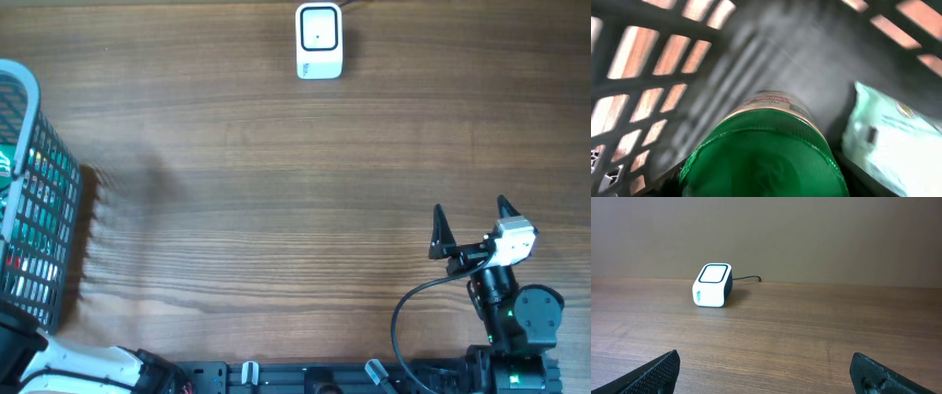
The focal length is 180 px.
Relative to the jaws, the side-to-side position of the pale teal-and-white pouch at column 898, row 136 is 0.081 meters right.
The gripper's vertical error to the pale teal-and-white pouch at column 898, row 136, expressed in its own frame, is 0.005 meters up.
For the fingertips to be even with the pale teal-and-white pouch at column 898, row 136, the arm must advance 0.015 meters.
